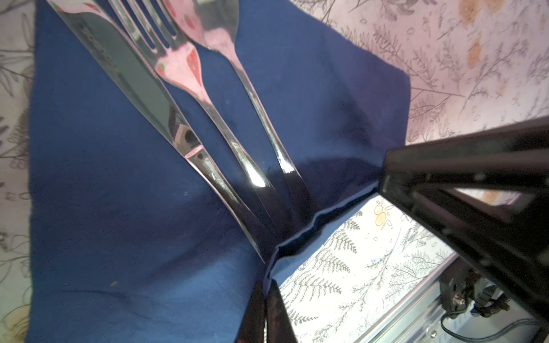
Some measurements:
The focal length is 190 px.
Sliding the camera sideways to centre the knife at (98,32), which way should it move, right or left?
left
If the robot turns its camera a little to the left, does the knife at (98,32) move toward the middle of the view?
yes
